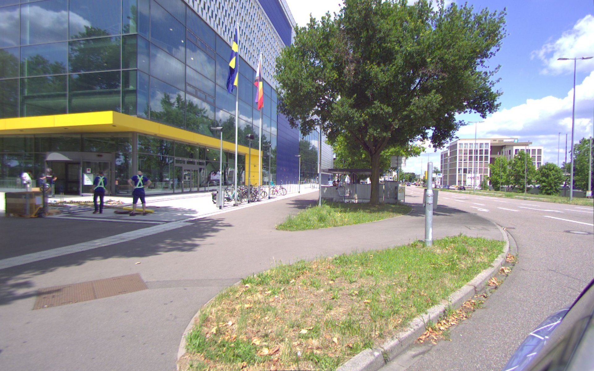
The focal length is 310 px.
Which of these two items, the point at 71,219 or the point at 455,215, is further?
the point at 455,215

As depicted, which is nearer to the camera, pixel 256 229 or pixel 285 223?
pixel 256 229

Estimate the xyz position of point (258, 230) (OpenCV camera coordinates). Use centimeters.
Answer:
(-109, 149, 971)

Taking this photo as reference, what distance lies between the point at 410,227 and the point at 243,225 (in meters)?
5.56

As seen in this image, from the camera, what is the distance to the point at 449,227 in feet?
33.1

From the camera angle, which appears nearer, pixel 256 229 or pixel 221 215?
pixel 256 229

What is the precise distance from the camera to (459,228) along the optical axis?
9.82 m

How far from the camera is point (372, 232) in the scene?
361 inches

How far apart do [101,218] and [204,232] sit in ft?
18.2

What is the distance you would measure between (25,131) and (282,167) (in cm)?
3689

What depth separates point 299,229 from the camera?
10149mm

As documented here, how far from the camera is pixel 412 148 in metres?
40.1

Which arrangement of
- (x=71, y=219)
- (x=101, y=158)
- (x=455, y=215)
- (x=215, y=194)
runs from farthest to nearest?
(x=101, y=158), (x=215, y=194), (x=455, y=215), (x=71, y=219)

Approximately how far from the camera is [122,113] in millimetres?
18820

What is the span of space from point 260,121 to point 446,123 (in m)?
11.8

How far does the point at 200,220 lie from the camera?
38.7 ft

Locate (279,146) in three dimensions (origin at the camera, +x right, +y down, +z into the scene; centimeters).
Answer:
(-233, -590, 5249)

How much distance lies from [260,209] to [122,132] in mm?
12368

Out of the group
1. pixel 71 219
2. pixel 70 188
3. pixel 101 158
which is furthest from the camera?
pixel 70 188

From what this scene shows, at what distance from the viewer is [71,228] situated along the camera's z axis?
970 centimetres

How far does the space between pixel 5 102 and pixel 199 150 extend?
27876 mm

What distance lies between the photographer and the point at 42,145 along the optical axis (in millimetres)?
46955

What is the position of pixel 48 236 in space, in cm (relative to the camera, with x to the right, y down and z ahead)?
(-665, 143, 836)
